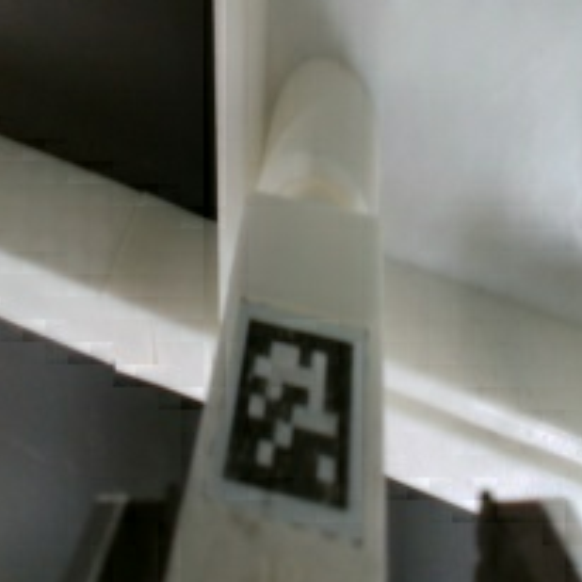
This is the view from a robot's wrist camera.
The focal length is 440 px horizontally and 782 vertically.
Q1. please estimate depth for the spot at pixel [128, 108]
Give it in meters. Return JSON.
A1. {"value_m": 0.147}

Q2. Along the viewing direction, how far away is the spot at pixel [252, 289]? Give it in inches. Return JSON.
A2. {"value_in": 3.2}

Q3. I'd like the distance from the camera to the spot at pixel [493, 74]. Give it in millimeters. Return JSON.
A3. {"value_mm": 116}

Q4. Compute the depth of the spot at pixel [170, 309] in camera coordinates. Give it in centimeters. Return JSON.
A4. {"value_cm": 14.2}

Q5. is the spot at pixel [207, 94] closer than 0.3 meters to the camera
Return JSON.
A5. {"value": true}

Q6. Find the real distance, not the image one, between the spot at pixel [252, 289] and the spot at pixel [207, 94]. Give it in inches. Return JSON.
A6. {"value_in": 2.8}

